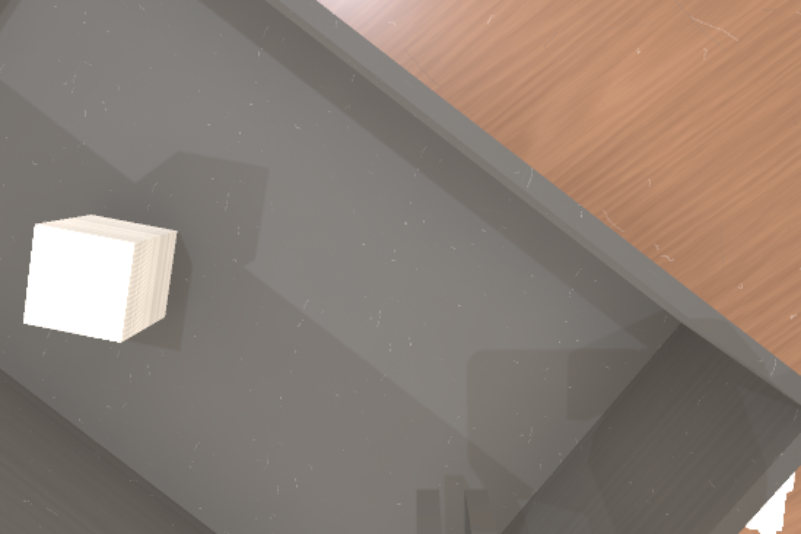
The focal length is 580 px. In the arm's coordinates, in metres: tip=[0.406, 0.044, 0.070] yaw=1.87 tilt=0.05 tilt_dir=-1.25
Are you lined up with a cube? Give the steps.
Cube: pixel (98, 276)
Going straight down, the gripper lands at: (449, 454)
Gap right in the picture ~ -0.106 m
Gap up in the picture ~ 0.070 m
Picture right, in the arm's axes = (cos(yaw), sin(yaw)) = (cos(1.87), sin(1.87)) = (-0.295, 0.956)
Picture up, in the arm's axes = (-sin(yaw), cos(yaw)) = (-0.956, -0.295)
Move = gap right * picture right + gap up * picture up = -0.106 * (-0.295, 0.956) + 0.070 * (-0.956, -0.295) = (-0.036, -0.122) m
Target = tip + move = (0.406, 0.044) + (-0.036, -0.122) = (0.370, -0.078) m
Length of the move = sqrt((-0.036)**2 + (-0.122)**2) = 0.127 m
Lined up (within 0.02 m)? 0.127 >= 0.02, so no
